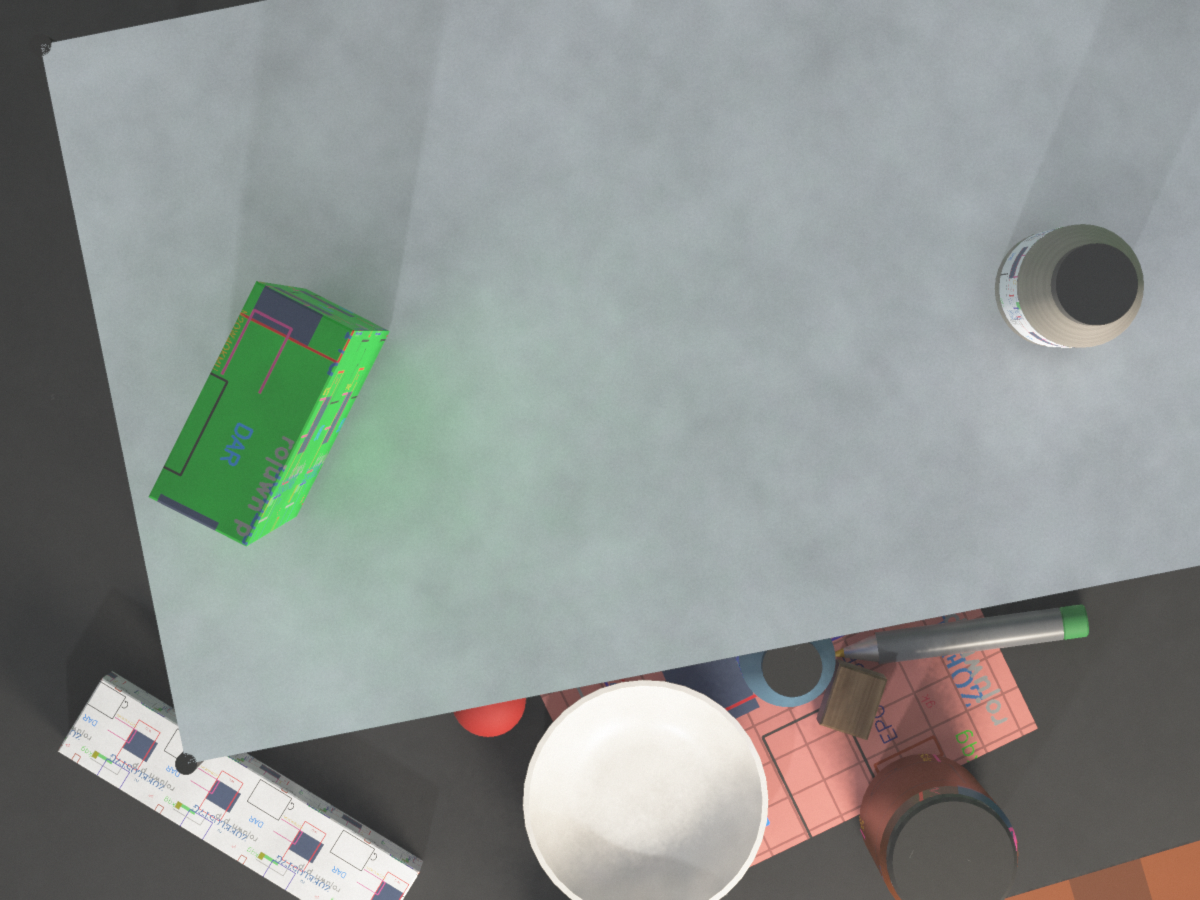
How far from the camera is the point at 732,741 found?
1.68m

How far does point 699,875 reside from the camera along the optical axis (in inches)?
66.30

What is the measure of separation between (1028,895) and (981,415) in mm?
1303

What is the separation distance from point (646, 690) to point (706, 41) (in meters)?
0.51

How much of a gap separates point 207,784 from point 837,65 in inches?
23.80

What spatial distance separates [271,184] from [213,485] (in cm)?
21.3

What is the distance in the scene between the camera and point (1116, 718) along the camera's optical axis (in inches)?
66.76

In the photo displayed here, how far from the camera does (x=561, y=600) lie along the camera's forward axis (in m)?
1.26

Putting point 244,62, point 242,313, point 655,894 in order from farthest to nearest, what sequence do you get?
point 655,894, point 244,62, point 242,313

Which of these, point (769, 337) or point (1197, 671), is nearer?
point (769, 337)

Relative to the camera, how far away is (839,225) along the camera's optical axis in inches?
49.49

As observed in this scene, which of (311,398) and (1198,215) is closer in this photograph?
(311,398)

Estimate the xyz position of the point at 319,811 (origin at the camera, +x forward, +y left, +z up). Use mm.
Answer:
(1662, 148, -191)

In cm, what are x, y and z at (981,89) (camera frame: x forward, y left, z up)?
(125.5, -15.2, 14.4)

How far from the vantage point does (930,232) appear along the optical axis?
125.7cm

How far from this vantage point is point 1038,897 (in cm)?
249.6

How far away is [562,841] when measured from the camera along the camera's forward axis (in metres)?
1.68
